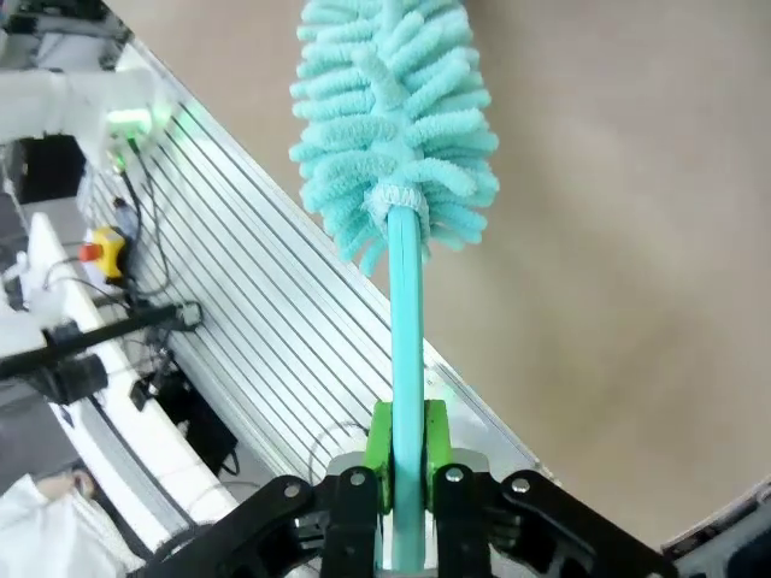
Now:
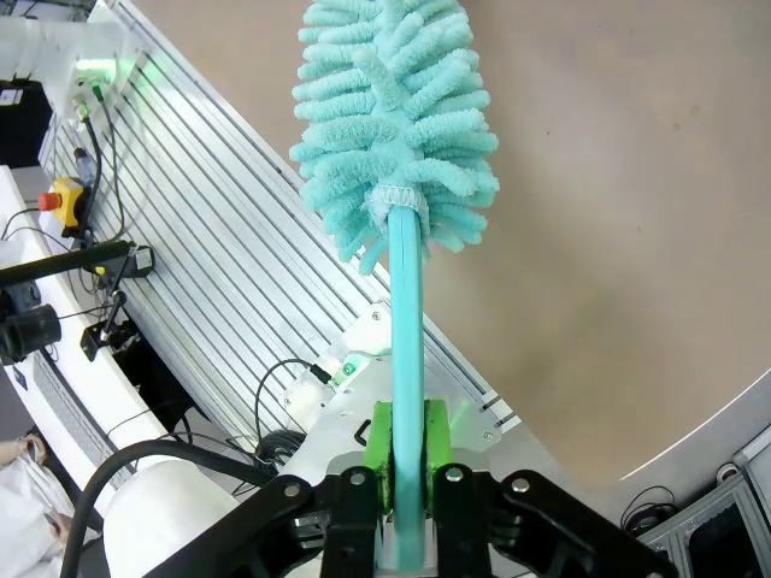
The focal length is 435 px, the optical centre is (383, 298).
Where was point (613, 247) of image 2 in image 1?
[674, 334]
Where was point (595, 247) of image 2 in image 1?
[656, 335]
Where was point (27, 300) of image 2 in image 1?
[71, 348]
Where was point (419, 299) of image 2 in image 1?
moved
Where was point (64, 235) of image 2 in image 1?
[106, 284]
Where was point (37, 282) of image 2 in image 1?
[81, 331]
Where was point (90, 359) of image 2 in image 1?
[139, 409]
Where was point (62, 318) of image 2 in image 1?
[110, 373]
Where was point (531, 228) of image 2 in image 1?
[594, 317]
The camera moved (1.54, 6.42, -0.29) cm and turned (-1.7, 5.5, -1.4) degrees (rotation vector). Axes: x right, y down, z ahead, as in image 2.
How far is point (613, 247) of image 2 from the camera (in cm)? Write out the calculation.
Match in image 1: (674, 334)
Lens distortion: too large to triangulate
Depth ≈ 30.8 cm
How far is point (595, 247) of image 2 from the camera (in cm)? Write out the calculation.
Match in image 1: (656, 335)
Lens distortion: too large to triangulate
Depth ≈ 31.3 cm
